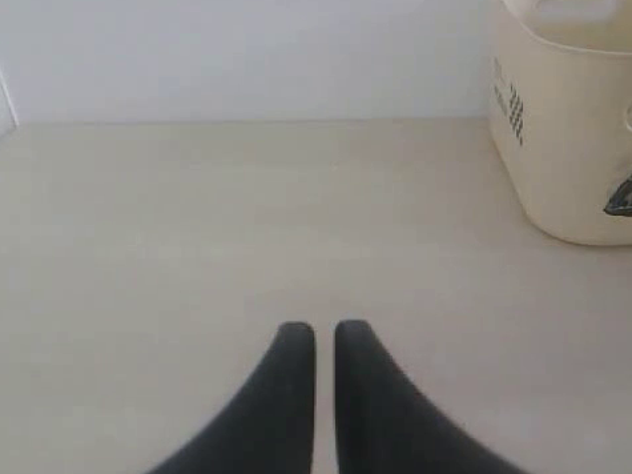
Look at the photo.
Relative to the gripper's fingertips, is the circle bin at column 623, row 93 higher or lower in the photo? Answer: In the photo, the circle bin at column 623, row 93 appears higher than the gripper's fingertips.
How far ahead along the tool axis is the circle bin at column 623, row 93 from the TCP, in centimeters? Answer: The approach-axis offset between the TCP and the circle bin at column 623, row 93 is 27.8 cm.
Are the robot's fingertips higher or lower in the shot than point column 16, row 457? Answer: The robot's fingertips are higher in the shot.
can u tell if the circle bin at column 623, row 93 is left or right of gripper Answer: To bring the tool in line with the circle bin at column 623, row 93, nudge it right.
